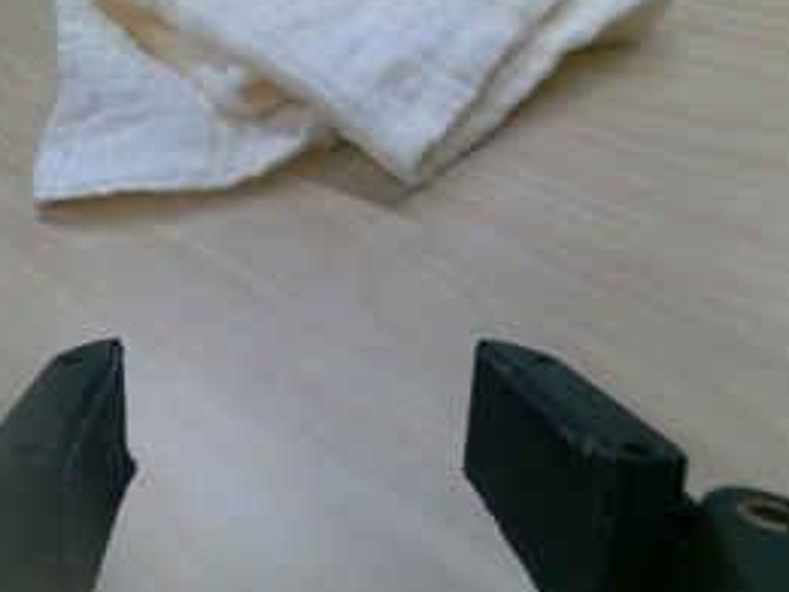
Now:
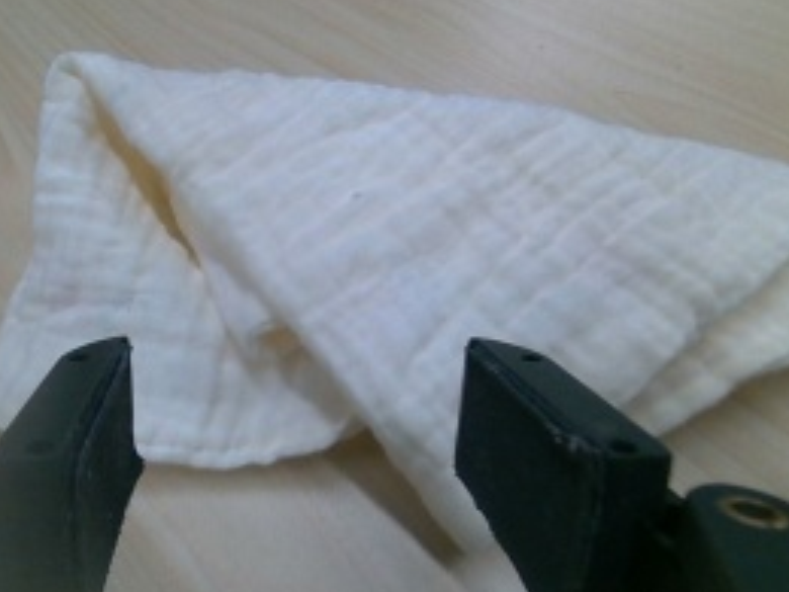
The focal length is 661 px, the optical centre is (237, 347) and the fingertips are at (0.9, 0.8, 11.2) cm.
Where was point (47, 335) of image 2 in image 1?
[80, 138]
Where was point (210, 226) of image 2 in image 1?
[194, 29]
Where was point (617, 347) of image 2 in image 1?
[475, 39]
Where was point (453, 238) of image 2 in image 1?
[360, 10]
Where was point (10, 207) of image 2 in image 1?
[25, 100]
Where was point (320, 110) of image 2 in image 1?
out of view
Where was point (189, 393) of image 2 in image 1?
[195, 143]
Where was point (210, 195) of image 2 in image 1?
[192, 10]
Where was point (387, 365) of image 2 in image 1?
[330, 69]
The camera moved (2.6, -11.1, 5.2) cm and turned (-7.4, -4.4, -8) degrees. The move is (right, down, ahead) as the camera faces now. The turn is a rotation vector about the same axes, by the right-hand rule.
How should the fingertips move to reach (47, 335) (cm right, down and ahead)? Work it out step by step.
Match in image 1: (80, 138)
Lens distortion: small
With the camera's turn undone = (80, 138) rotated by (7.4, 4.4, 8) degrees = (164, 26)
Disparity in y = 26 - 335 = -309 px
Pixels from centre = 26 - 347 = -321 px
Depth = (focal length * move down - pixels from centre * move ahead) / disparity = (661 * (-11.1) - (-321) * 5.2) / (-309) = (-7337.1 - (-1669.2)) / (-309) = -5667.9 / (-309) = 18.3 cm
Right of the camera = (x - centre x) * depth / focal length = (47 - 237) * 18.3 / 661 = -5.3 cm
Down from the camera = (y - centre y) * depth / focal length = (335 - 347) * 18.3 / 661 = -0.3 cm
From the fingertips = (right, down, depth) - fingertips = (-5.3, -0.3, 18.3) - (0.9, 0.8, 11.2) = (-6.2, -1.1, 7.1) cm
If I closed now, would that point be between the fingertips? no
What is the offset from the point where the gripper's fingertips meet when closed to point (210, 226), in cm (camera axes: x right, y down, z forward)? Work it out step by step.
Match in image 1: (194, 29)
Lens distortion: small
With the camera's turn undone = (194, 29) rotated by (7.4, 4.4, 8) degrees = (298, -83)
Disparity in y = -83 - 226 = -309 px
Pixels from centre = -83 - 347 = -430 px
Depth = (focal length * move down - pixels from centre * move ahead) / disparity = (661 * (-11.1) - (-430) * 5.2) / (-309) = (-7337.1 - (-2236)) / (-309) = -5101.1 / (-309) = 16.5 cm
Right of the camera = (x - centre x) * depth / focal length = (210 - 237) * 16.5 / 661 = -0.7 cm
Down from the camera = (y - centre y) * depth / focal length = (226 - 347) * 16.5 / 661 = -3.0 cm
From the fingertips = (right, down, depth) - fingertips = (-0.7, -3.0, 16.5) - (0.9, 0.8, 11.2) = (-1.6, -3.8, 5.3) cm
If I closed now, would that point be between the fingertips? no
